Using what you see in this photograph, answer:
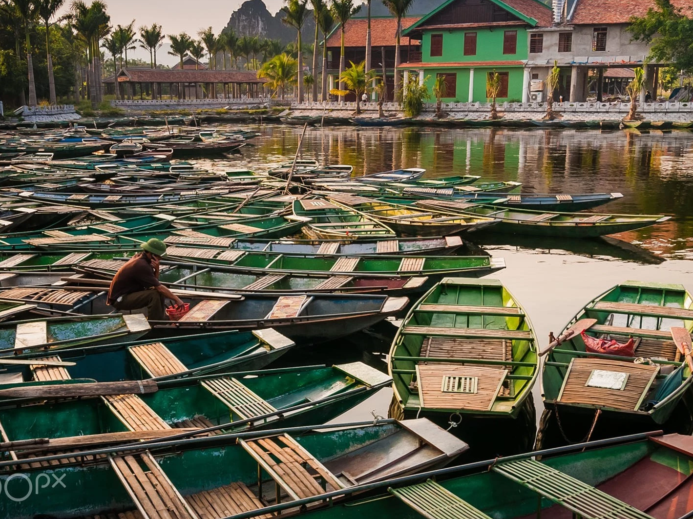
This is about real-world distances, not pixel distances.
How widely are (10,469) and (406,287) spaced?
23.2ft

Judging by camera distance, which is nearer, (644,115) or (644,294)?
(644,294)

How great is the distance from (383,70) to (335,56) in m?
8.18

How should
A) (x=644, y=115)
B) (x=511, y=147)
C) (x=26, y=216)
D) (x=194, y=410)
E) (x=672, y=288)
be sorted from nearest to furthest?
(x=194, y=410)
(x=672, y=288)
(x=26, y=216)
(x=511, y=147)
(x=644, y=115)

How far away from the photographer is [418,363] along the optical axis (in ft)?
30.4

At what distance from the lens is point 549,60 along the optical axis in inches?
2293

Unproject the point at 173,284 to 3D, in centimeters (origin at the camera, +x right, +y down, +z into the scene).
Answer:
(-286, 41, 1233)

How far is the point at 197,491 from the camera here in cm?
669

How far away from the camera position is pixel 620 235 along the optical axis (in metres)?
19.8

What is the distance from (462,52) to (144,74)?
117 feet

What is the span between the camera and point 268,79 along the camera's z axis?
75887 mm

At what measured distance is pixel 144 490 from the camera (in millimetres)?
5961

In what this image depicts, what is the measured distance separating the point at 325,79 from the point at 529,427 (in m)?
70.4

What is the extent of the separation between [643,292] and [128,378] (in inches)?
316

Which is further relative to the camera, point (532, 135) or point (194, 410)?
point (532, 135)

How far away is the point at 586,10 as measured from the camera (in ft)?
187

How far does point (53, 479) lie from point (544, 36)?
58.9 metres

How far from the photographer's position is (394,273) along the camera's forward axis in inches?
506

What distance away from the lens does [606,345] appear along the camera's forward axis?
9580 millimetres

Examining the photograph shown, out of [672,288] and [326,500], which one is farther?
[672,288]

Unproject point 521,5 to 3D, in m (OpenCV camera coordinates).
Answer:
(15.15, -21.99, 61.20)

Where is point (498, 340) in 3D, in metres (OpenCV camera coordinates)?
(2.08, 1.11, 9.80)

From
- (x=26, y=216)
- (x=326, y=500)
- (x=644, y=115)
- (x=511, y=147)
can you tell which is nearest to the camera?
(x=326, y=500)
